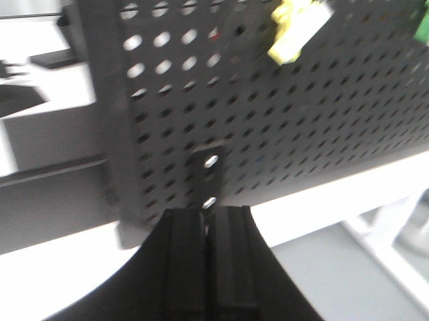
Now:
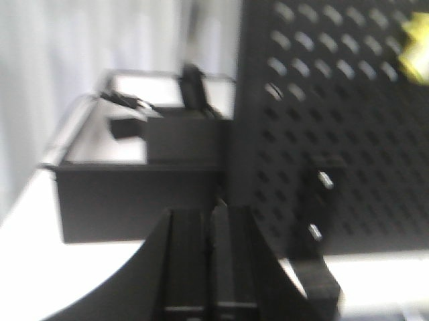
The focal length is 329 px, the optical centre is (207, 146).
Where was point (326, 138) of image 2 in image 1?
[202, 126]
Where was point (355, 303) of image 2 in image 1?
hidden
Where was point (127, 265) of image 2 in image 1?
on the gripper
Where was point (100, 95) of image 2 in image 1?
out of view
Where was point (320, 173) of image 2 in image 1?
[202, 156]
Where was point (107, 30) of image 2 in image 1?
out of view
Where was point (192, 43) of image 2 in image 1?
out of view
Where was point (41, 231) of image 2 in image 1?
out of view
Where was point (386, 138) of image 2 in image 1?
[261, 113]
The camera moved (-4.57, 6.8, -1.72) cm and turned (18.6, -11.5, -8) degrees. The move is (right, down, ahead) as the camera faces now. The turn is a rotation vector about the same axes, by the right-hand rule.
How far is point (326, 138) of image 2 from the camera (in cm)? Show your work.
Same point in image 1: (202, 126)
Lens distortion: small
Without the rotation = (202, 126) rotated by (-18.6, 11.5, 8) degrees = (265, 240)
Shift in y = 240 - 138 = 102 px
Pixels from centre = 240 - 146 = 94 px
Depth = (focal length * move down - pixels from centre * move ahead) / shift = (329 * 6.8 - 94 * (-1.72)) / 102 = (2237.2 - (-161.68)) / 102 = 2398.88 / 102 = 23.5 cm
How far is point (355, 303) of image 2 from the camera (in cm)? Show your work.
Same point in image 1: hidden, so can't triangulate
Depth by eye ≈ 27.0 cm
